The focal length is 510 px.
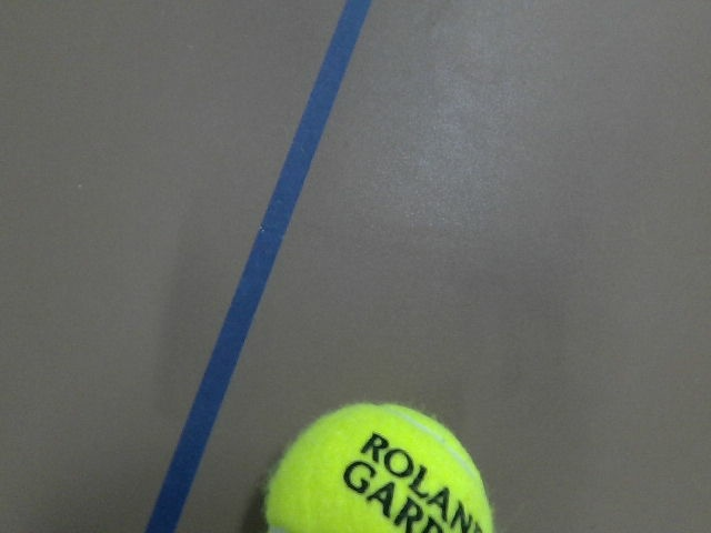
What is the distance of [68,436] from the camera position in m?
0.189

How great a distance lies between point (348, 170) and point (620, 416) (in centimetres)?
14.9

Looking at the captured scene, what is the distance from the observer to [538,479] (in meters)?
0.200

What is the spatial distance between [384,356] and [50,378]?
126mm

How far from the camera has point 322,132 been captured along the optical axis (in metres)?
0.212

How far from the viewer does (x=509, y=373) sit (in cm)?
20.5

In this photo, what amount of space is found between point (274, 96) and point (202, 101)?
0.097 feet

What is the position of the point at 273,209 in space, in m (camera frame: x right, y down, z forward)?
(-0.033, -0.022, 0.206)

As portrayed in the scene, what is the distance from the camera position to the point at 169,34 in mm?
212

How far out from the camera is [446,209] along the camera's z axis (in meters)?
0.212

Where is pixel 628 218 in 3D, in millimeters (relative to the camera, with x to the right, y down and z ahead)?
(116, -20, 219)

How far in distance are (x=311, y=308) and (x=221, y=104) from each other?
3.59 inches

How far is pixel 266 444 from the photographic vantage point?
194mm

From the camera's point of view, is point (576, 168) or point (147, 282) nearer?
point (147, 282)

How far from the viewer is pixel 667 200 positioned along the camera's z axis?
22.1 cm

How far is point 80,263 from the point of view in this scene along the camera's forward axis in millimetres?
197

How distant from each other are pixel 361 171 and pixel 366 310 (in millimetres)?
57

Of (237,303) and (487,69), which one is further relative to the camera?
(487,69)

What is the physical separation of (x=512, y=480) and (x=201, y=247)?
15.2cm

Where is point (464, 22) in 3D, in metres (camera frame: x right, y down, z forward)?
(0.048, -0.106, 0.225)
